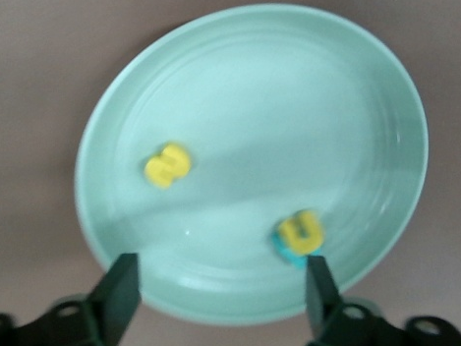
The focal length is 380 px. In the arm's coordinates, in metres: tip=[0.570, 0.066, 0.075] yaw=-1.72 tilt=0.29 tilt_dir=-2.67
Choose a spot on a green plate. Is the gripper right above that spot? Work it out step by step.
Green plate: at (297, 114)
Spot straight below the gripper: (210, 191)
Error right in the picture ≈ 0.053 m
Error up in the picture ≈ 0.045 m
Picture right, in the arm's axes = (cos(yaw), sin(yaw)) = (cos(-1.72), sin(-1.72)) = (-0.149, -0.989)
Picture up, in the arm's axes = (-sin(yaw), cos(yaw)) = (0.989, -0.149)
Move = error right × picture right + error up × picture up = 0.053 × (-0.149, -0.989) + 0.045 × (0.989, -0.149) = (0.037, -0.059) m
Goal = tip + move = (0.570, 0.066) + (0.037, -0.059) = (0.607, 0.007) m
Distance to move = √(0.037² + (-0.059)²) = 0.070 m
Lined up (within 0.02 m)? 0.070 ≥ 0.02, so no
